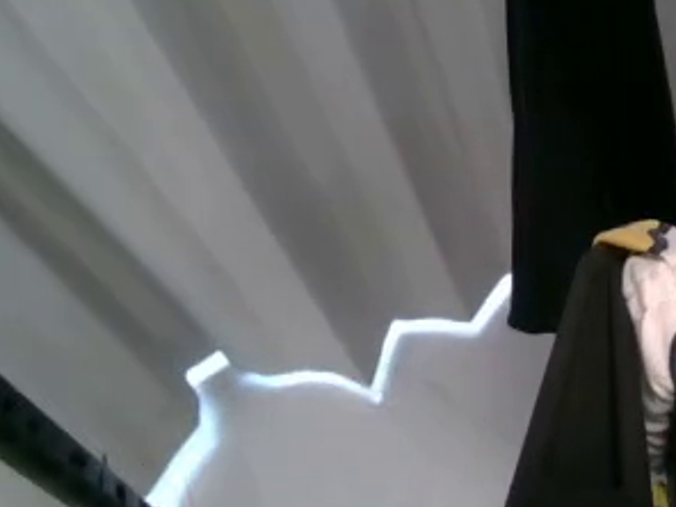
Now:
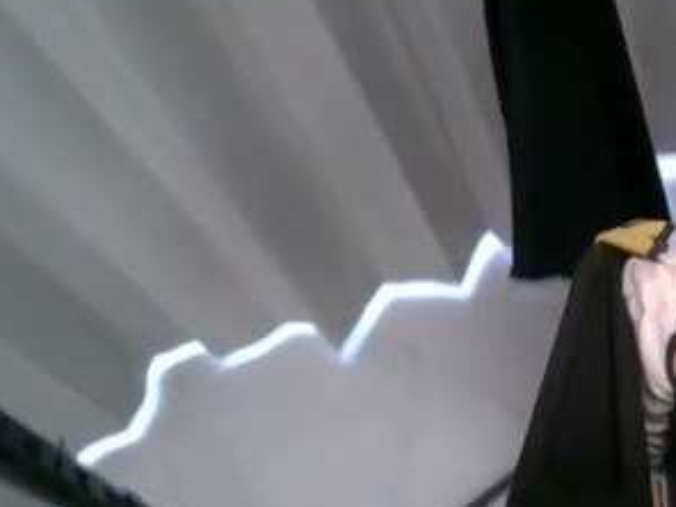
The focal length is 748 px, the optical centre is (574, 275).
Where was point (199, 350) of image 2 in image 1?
[225, 364]
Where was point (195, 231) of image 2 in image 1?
[238, 255]
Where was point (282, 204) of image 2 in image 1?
[323, 234]
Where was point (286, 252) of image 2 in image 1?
[323, 281]
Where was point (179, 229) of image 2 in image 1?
[223, 252]
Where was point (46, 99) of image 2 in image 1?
[113, 121]
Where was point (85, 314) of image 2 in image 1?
[124, 329]
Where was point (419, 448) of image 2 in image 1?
[436, 485]
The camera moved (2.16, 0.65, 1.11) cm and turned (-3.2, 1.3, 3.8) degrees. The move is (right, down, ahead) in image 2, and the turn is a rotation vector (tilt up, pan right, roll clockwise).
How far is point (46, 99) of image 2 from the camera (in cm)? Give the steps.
Match in image 1: (113, 121)
Lens distortion: too large to triangulate
Depth by eye ≈ 78.3 cm
